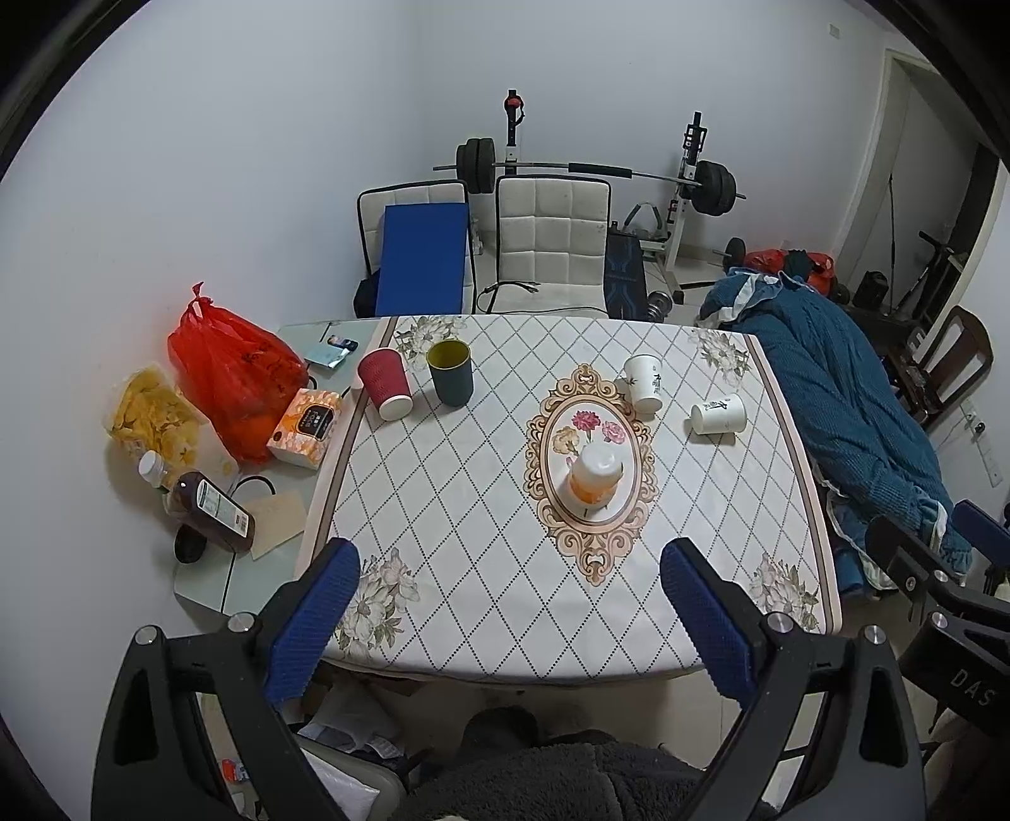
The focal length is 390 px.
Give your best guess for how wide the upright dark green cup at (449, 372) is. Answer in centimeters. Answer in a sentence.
To fit around the upright dark green cup at (449, 372), the fingers should spread 6.9 centimeters.
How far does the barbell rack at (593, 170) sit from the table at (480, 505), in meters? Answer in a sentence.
Going straight from the table at (480, 505) to the barbell rack at (593, 170) covers 1.920 meters.
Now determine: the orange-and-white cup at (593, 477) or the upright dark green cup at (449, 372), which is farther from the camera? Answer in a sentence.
Between the orange-and-white cup at (593, 477) and the upright dark green cup at (449, 372), the object deeper in the scene is the upright dark green cup.
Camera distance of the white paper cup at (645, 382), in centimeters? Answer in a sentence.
Measured from the camera, the white paper cup at (645, 382) is 64.0 centimeters away.
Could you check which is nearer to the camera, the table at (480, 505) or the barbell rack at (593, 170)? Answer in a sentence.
The nearer to the camera, of the table at (480, 505) and the barbell rack at (593, 170), is the table.
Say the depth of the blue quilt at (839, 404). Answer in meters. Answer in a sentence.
Along the camera's viewing axis, the blue quilt at (839, 404) is 1.095 meters out.
